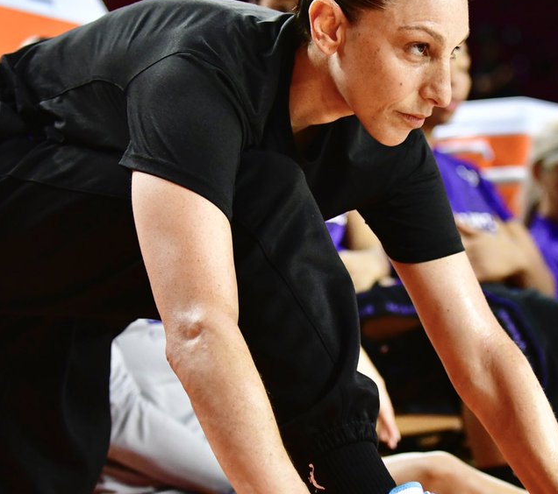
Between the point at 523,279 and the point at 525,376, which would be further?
the point at 523,279

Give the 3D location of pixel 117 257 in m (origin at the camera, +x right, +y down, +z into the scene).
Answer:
(-0.16, 0.01, 2.91)

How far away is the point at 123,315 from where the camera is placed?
3074mm

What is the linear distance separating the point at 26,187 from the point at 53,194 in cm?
5

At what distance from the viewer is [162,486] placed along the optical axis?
3900mm

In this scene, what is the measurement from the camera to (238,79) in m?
2.68

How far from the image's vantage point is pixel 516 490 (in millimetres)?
3594

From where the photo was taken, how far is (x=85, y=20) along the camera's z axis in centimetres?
640

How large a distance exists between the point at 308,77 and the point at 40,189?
320 millimetres

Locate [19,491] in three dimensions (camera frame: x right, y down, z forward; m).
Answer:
(-0.30, 0.28, 3.29)

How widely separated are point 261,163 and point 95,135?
236 millimetres

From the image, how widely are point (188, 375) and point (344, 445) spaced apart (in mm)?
262

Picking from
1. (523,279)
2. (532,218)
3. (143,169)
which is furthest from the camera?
(532,218)

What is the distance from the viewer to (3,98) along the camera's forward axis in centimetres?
316

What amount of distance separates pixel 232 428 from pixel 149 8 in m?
0.66

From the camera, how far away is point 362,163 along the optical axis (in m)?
2.95

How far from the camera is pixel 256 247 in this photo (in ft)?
8.73

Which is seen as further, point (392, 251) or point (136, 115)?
point (392, 251)

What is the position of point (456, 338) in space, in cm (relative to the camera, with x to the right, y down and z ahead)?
(19, 10, 305)

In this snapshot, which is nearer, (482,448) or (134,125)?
(134,125)

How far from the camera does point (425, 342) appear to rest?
481 cm

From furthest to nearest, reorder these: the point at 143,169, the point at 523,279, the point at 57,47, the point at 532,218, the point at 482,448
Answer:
the point at 532,218
the point at 523,279
the point at 482,448
the point at 57,47
the point at 143,169

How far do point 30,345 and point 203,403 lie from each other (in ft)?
3.08
